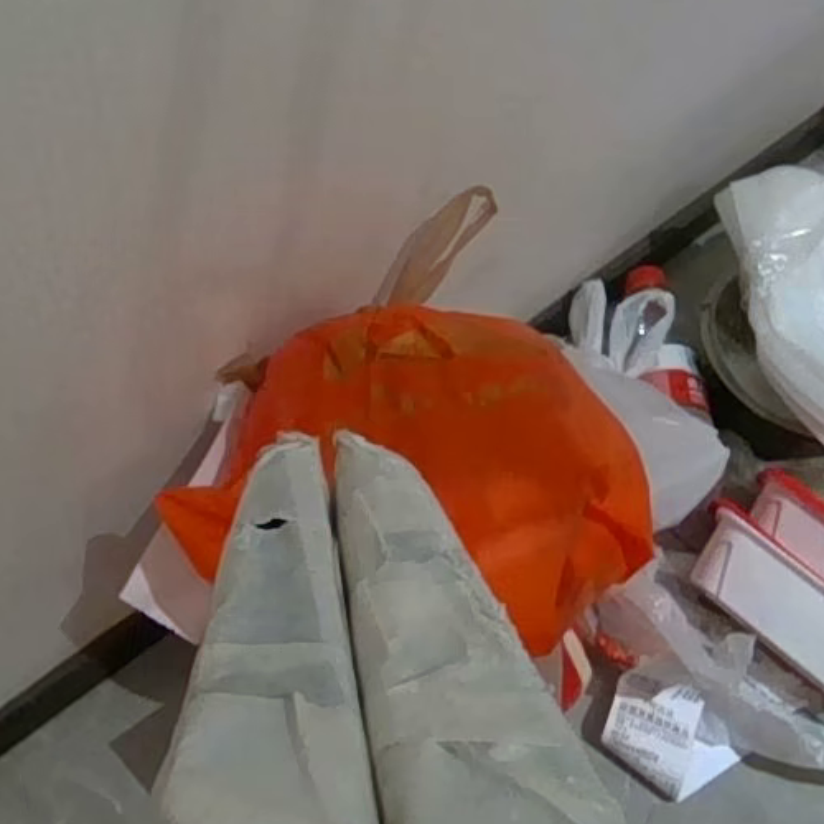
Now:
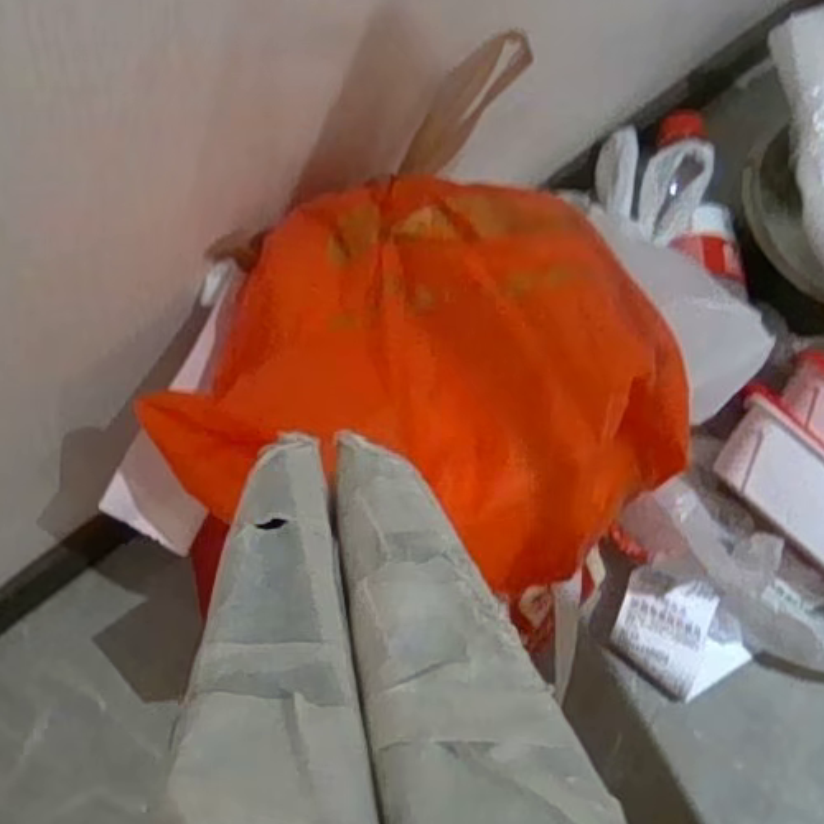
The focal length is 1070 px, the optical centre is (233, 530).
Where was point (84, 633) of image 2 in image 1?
[102, 739]
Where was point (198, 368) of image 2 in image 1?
[211, 473]
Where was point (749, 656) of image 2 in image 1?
[737, 759]
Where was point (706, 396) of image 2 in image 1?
[668, 499]
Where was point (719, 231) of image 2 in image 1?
[683, 367]
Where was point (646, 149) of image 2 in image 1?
[614, 296]
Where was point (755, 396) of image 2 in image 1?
[723, 509]
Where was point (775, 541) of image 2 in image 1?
[748, 638]
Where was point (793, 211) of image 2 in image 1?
[748, 348]
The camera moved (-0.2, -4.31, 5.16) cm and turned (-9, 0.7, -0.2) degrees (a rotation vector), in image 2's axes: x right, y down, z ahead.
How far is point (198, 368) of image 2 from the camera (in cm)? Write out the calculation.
Same point in image 1: (211, 473)
Lens distortion: small
With the camera's turn undone = (211, 473) rotated by (9, -0.7, 0.2) degrees = (198, 301)
Disparity in y = 301 − 368 = -67 px
Pixels from centre = 301 − 530 = -229 px
Depth = (focal length × move down − pixels from centre × move ahead) / disparity = (1070 × (-4.31) − (-229) × 5.16) / (-67) = (-4611.7 − (-1181.64)) / (-67) = -3430.06 / (-67) = 51.2 cm
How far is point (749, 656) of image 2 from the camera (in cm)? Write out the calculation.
Same point in image 1: (737, 759)
Lens distortion: small
With the camera's turn undone = (737, 759) rotated by (9, -0.7, 0.2) degrees = (710, 588)
Disparity in y = 588 − 656 = -68 px
Pixels from centre = 588 − 530 = 58 px
Depth = (focal length × move down − pixels from centre × move ahead) / disparity = (1070 × (-4.31) − 58 × 5.16) / (-68) = (-4611.7 − 299.28) / (-68) = -4910.98 / (-68) = 72.2 cm
